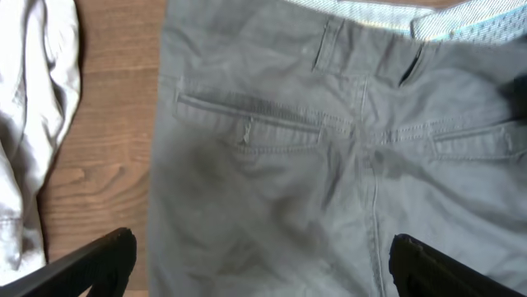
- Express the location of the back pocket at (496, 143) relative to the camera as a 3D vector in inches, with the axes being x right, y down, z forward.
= (8.6, -0.2, 9.8)
